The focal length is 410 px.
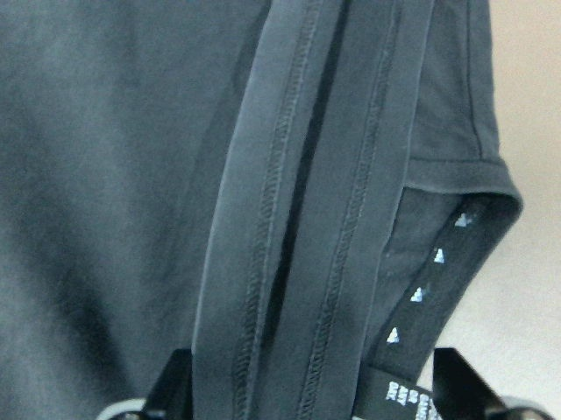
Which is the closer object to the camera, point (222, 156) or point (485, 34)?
point (222, 156)

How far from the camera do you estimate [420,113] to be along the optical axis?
0.645ft

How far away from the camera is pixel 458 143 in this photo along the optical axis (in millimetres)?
192

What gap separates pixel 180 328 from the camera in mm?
169

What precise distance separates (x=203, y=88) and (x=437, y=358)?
14.9 centimetres

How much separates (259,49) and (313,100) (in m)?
0.034

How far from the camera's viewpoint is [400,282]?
177 mm

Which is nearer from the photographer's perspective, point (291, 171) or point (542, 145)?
point (291, 171)

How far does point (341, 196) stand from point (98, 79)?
0.122 m

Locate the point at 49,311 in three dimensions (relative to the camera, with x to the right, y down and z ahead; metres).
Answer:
(-0.092, 0.041, 0.161)

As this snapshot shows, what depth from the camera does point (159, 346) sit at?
167 mm

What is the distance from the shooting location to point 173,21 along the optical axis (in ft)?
0.637

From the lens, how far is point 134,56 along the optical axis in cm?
18.8

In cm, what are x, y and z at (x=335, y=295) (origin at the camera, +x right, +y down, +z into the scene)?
(2.2, 3.6, 16.9)

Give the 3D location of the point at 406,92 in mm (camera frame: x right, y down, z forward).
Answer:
(61, -57, 197)

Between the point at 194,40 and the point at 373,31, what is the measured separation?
0.089 metres

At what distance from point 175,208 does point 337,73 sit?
99 millimetres

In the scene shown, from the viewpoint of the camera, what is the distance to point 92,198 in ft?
0.571

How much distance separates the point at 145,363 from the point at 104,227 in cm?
5.9

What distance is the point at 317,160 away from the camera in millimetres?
184

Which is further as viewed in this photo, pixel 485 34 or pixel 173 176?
pixel 485 34
